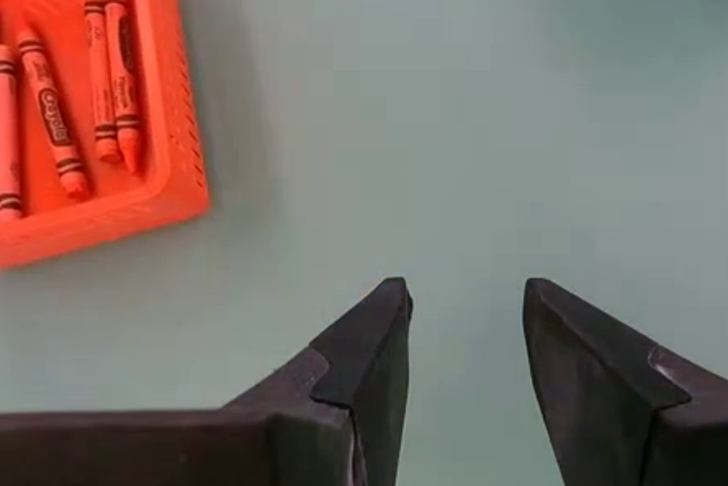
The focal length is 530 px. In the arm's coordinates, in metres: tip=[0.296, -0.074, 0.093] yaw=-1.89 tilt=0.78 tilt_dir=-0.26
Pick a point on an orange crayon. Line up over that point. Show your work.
Orange crayon: at (120, 20)
Spot straight below the gripper: (462, 369)
Error right in the image ≈ -0.145 m
Error up in the image ≈ 0.147 m
Image right, in the arm's axes = (cos(yaw), sin(yaw)) = (cos(-1.89), sin(-1.89)) = (-0.314, -0.949)
Image up, in the arm's axes = (-sin(yaw), cos(yaw)) = (0.949, -0.314)
Move = error right × image right + error up × image up = -0.145 × (-0.314, -0.949) + 0.147 × (0.949, -0.314) = (0.185, 0.091) m
Target = tip + move = (0.296, -0.074) + (0.185, 0.091) = (0.481, 0.017) m
Distance to move = √(0.185² + 0.091²) = 0.206 m
Lined up to begin with (within 0.02 m)? 0.206 ≥ 0.02, so no
